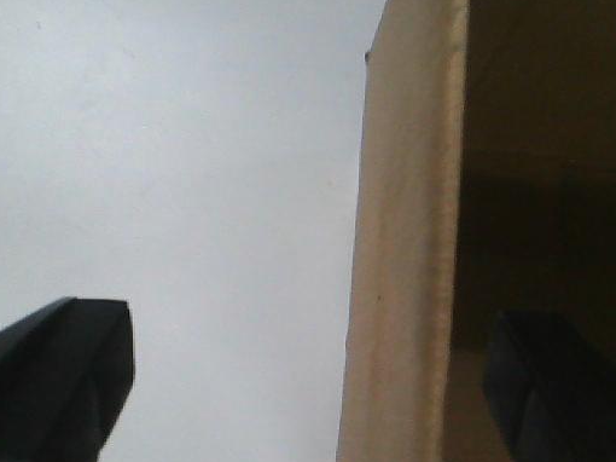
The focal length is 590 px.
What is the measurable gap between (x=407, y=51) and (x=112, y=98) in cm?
25.1

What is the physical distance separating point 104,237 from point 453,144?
0.30 m

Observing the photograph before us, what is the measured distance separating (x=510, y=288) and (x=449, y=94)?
282 mm

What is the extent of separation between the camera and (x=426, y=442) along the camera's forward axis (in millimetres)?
130

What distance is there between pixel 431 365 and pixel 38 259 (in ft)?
1.04

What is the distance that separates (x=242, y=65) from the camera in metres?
0.43

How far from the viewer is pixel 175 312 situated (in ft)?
1.24

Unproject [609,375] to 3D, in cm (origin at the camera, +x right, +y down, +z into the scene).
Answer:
(4.8, 2.3, 9.7)

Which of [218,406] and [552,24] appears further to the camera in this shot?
[218,406]

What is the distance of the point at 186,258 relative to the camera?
0.39m

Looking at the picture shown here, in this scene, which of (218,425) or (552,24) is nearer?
(552,24)

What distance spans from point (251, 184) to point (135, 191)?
0.08 meters

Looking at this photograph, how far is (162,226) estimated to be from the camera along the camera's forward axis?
39.1 centimetres

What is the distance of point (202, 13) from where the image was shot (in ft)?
1.44

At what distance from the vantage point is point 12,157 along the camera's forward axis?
0.40 m

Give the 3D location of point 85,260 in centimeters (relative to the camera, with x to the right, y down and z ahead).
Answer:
(-14.2, 1.9, 38.1)

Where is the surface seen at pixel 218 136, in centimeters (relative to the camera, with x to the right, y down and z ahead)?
(-6.3, -6.6, 41.2)

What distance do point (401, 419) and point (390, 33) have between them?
192 mm

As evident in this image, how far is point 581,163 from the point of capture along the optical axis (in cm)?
40.9

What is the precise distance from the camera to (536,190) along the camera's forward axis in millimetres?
418
